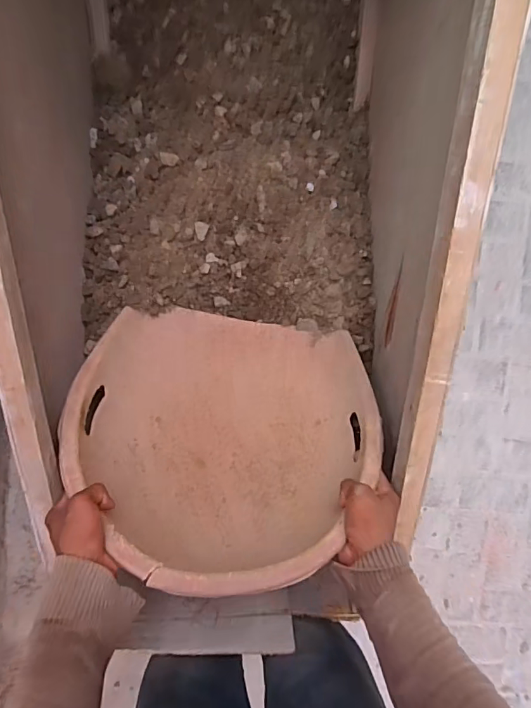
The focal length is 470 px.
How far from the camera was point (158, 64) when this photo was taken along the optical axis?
2.528 ft

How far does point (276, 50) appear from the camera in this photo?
0.763 m

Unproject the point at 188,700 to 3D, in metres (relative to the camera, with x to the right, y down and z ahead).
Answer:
(-0.106, 0.476, 0.644)

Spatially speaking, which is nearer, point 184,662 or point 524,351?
point 184,662

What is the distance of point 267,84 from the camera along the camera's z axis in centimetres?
76.1

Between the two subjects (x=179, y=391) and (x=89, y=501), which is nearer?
(x=89, y=501)

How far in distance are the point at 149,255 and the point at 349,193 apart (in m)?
0.360

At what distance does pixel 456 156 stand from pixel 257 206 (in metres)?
0.388

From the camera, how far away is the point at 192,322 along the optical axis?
0.793m

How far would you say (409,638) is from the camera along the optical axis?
457 mm

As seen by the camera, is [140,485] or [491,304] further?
[491,304]

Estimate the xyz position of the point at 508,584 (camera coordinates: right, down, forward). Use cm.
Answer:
(67.0, 63.7, 129.3)

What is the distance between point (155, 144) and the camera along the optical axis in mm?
764

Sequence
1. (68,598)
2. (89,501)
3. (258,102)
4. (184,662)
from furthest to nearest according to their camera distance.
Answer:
(258,102)
(184,662)
(89,501)
(68,598)

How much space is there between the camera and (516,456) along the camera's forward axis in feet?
4.212

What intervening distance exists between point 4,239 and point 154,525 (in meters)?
0.408

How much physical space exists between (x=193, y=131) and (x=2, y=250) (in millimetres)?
434

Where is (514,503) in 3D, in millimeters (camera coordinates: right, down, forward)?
(684, 411, 1286)

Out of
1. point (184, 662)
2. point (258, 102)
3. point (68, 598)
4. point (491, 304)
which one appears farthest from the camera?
point (491, 304)

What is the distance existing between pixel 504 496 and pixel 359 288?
866 mm

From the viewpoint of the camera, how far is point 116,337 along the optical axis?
0.715 metres

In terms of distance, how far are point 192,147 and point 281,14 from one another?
0.264 meters

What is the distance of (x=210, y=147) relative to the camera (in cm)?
75.7
